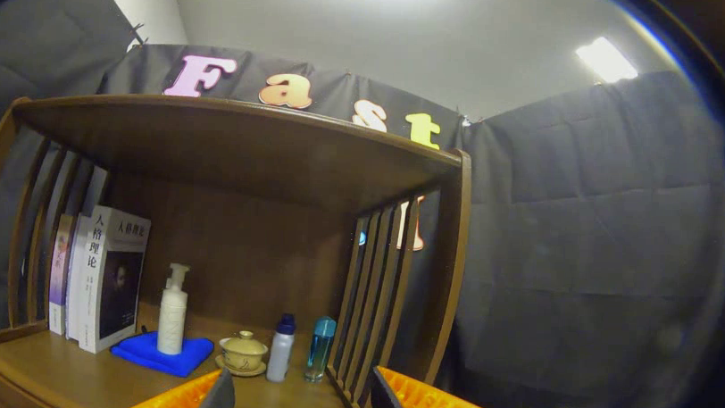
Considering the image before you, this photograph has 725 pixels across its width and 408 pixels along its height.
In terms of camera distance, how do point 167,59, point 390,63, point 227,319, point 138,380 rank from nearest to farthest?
point 138,380 → point 227,319 → point 167,59 → point 390,63

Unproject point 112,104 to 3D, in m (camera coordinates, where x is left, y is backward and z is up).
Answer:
(0.231, -0.194, 0.129)

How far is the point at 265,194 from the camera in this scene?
517 mm

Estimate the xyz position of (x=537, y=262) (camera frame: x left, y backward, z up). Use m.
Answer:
(-0.609, -0.850, -0.188)

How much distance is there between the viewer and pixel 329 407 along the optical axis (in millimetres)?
314

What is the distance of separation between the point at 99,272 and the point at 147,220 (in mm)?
174

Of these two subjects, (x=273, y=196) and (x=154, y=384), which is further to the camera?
(x=273, y=196)

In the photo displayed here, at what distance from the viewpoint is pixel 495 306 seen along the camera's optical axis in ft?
2.947

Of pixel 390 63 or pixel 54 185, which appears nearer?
pixel 54 185

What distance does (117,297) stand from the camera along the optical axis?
0.331 metres

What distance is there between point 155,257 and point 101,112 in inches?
14.31

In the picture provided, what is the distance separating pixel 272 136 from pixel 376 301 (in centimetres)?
27.1

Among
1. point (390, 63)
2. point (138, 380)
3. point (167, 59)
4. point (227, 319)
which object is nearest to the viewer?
point (138, 380)

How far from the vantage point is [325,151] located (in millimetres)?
301

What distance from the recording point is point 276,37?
1.373 meters

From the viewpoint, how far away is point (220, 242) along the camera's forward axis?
0.499 metres

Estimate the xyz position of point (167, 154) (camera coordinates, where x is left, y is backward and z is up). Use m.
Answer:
(0.264, -0.340, 0.091)

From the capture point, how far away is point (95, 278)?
0.887 ft

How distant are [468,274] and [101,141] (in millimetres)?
1127

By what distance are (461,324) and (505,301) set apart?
0.192 meters

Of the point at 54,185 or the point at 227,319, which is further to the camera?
the point at 227,319

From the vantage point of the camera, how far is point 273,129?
0.260 m

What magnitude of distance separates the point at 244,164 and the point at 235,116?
0.143m
